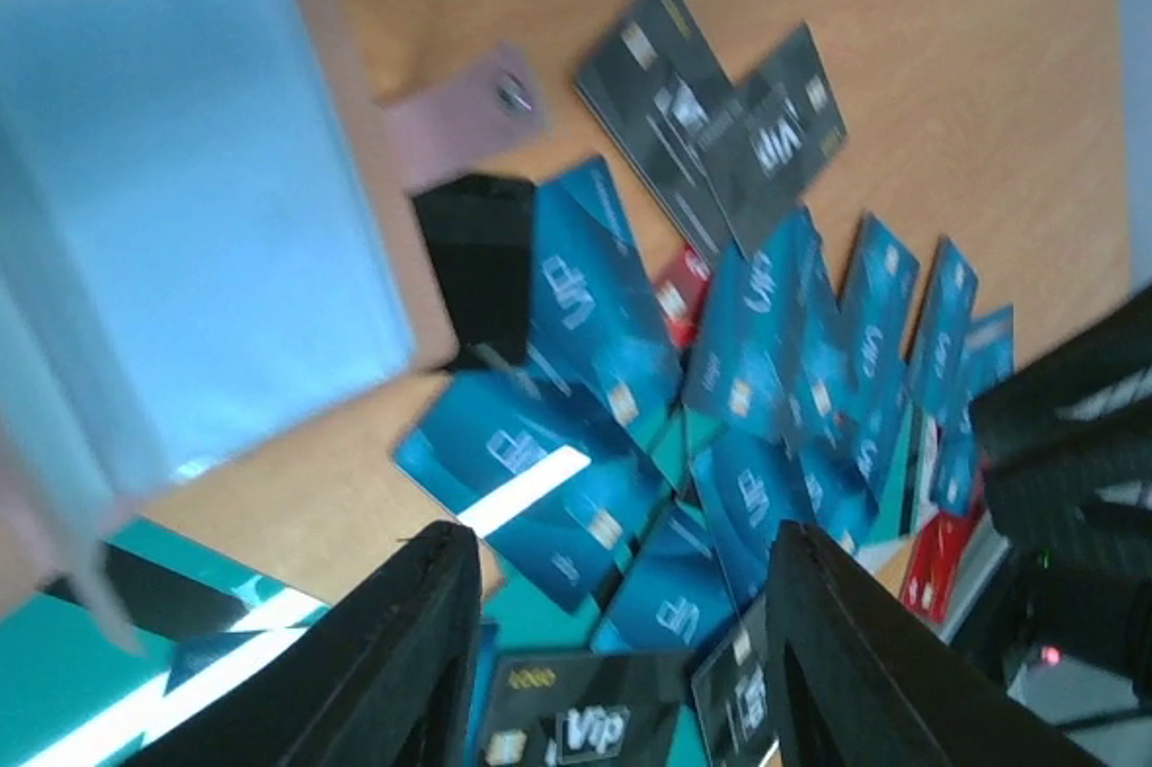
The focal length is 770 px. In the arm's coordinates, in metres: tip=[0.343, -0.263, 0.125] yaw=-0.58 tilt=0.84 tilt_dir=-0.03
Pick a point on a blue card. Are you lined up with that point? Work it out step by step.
Blue card: at (489, 434)
Where the gripper would land if lowered vertically: (315, 424)
Error right in the image ≈ 0.053 m
Error up in the image ≈ -0.011 m
Image right, in the arm's axes = (cos(yaw), sin(yaw)) = (cos(-0.58), sin(-0.58)) = (0.836, -0.548)
Image up, in the arm's axes = (-sin(yaw), cos(yaw)) = (0.548, 0.836)
Move = error right × image right + error up × image up = 0.053 × (0.836, -0.548) + (-0.011) × (0.548, 0.836) = (0.038, -0.038) m
Target = tip + move = (0.343, -0.263) + (0.038, -0.038) = (0.381, -0.301) m
Length of the move = √(0.038² + (-0.038)²) = 0.054 m
Lined up (within 0.02 m)? 0.054 ≥ 0.02, so no
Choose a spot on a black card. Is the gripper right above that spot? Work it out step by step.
Black card: at (653, 82)
Where the gripper would land if lowered vertically: (315, 424)
Error right in the image ≈ 0.111 m
Error up in the image ≈ 0.094 m
Image right, in the arm's axes = (cos(yaw), sin(yaw)) = (cos(-0.58), sin(-0.58)) = (0.836, -0.548)
Image up, in the arm's axes = (-sin(yaw), cos(yaw)) = (0.548, 0.836)
Move = error right × image right + error up × image up = 0.111 × (0.836, -0.548) + 0.094 × (0.548, 0.836) = (0.144, 0.018) m
Target = tip + move = (0.343, -0.263) + (0.144, 0.018) = (0.487, -0.245) m
Length of the move = √(0.144² + 0.018²) = 0.145 m
Lined up (within 0.02 m)? 0.145 ≥ 0.02, so no
